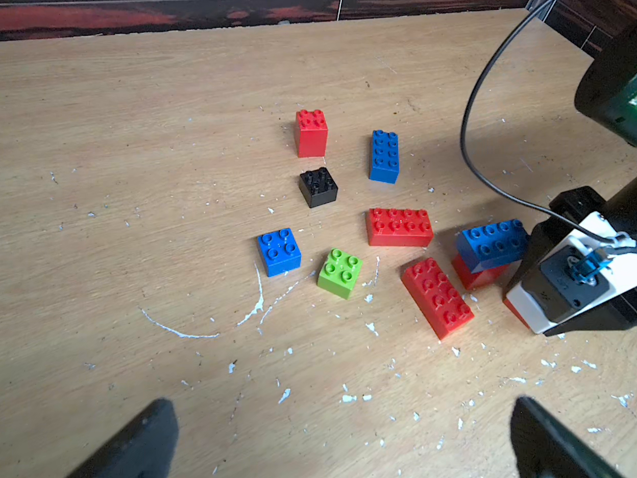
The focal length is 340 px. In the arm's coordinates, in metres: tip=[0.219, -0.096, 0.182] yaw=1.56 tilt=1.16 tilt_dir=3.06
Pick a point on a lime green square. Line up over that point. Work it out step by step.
Lime green square: pixel (342, 269)
Spot straight below the gripper: (292, 474)
Gap right in the picture ≈ 0.033 m
Gap up in the picture ≈ 0.140 m
Picture right, in the arm's axes = (cos(yaw), sin(yaw)) = (cos(1.56), sin(1.56)) = (0.011, 1.000)
Picture up, in the arm's axes = (-sin(yaw), cos(yaw)) = (-1.000, 0.011)
Move = gap right × picture right + gap up × picture up = 0.033 × (0.011, 1.000) + 0.140 × (-1.000, 0.011) = (-0.140, 0.035) m
New position = tip + move = (0.219, -0.096) + (-0.140, 0.035) = (0.079, -0.061) m
Distance to move = √((-0.140)² + 0.035²) = 0.144 m
Lined up already (within 0.02 m)? 0.144 ≥ 0.02, so no
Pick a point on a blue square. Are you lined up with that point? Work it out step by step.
Blue square: pixel (277, 244)
Spot straight below the gripper: (292, 474)
Gap right in the picture ≈ -0.026 m
Gap up in the picture ≈ 0.158 m
Picture right, in the arm's axes = (cos(yaw), sin(yaw)) = (cos(1.56), sin(1.56)) = (0.011, 1.000)
Picture up, in the arm's axes = (-sin(yaw), cos(yaw)) = (-1.000, 0.011)
Move = gap right × picture right + gap up × picture up = -0.026 × (0.011, 1.000) + 0.158 × (-1.000, 0.011) = (-0.158, -0.024) m
New position = tip + move = (0.219, -0.096) + (-0.158, -0.024) = (0.061, -0.120) m
Distance to move = √((-0.158)² + (-0.024)²) = 0.160 m
Lined up (within 0.02 m)? 0.160 ≥ 0.02, so no
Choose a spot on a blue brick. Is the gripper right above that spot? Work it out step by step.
Blue brick: pixel (492, 246)
Spot straight below the gripper: (292, 474)
Gap right in the picture ≈ 0.159 m
Gap up in the picture ≈ 0.151 m
Picture right, in the arm's axes = (cos(yaw), sin(yaw)) = (cos(1.56), sin(1.56)) = (0.011, 1.000)
Picture up, in the arm's axes = (-sin(yaw), cos(yaw)) = (-1.000, 0.011)
Move = gap right × picture right + gap up × picture up = 0.159 × (0.011, 1.000) + 0.151 × (-1.000, 0.011) = (-0.149, 0.161) m
New position = tip + move = (0.219, -0.096) + (-0.149, 0.161) = (0.070, 0.065) m
Distance to move = √((-0.149)² + 0.161²) = 0.219 m
Lined up (within 0.02 m)? 0.219 ≥ 0.02, so no
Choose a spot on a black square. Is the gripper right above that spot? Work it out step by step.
Black square: pixel (318, 186)
Spot straight below the gripper: (292, 474)
Gap right in the picture ≈ 0.010 m
Gap up in the picture ≈ 0.228 m
Picture right, in the arm's axes = (cos(yaw), sin(yaw)) = (cos(1.56), sin(1.56)) = (0.011, 1.000)
Picture up, in the arm's axes = (-sin(yaw), cos(yaw)) = (-1.000, 0.011)
Move = gap right × picture right + gap up × picture up = 0.010 × (0.011, 1.000) + 0.228 × (-1.000, 0.011) = (-0.228, 0.013) m
New position = tip + move = (0.219, -0.096) + (-0.228, 0.013) = (-0.009, -0.083) m
Distance to move = √((-0.228)² + 0.013²) = 0.228 m
Lined up (within 0.02 m)? 0.228 ≥ 0.02, so no
